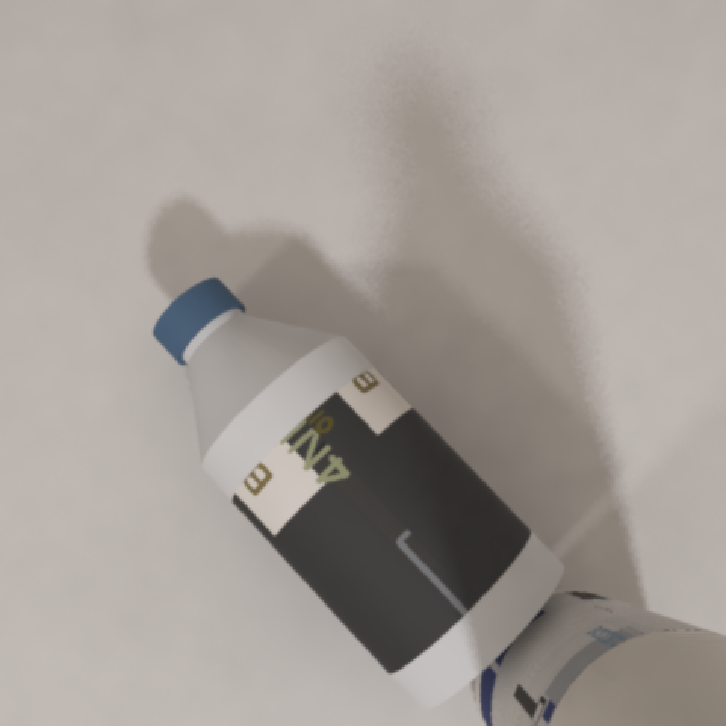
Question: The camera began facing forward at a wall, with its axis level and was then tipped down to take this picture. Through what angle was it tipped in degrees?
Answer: 80

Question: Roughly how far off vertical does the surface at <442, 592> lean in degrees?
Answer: 86

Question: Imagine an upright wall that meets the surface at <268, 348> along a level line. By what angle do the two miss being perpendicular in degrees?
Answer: 40

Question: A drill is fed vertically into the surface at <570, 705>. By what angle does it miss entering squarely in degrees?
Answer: 90

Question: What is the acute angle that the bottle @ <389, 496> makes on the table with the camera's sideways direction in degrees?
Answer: 47

